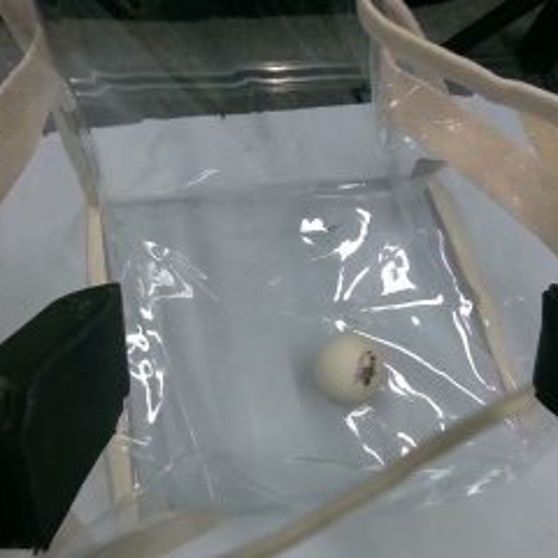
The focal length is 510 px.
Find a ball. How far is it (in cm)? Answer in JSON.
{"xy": [349, 370], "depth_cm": 30.9}
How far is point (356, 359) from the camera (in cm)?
31.2
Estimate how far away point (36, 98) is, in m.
0.182
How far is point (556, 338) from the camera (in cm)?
8.6
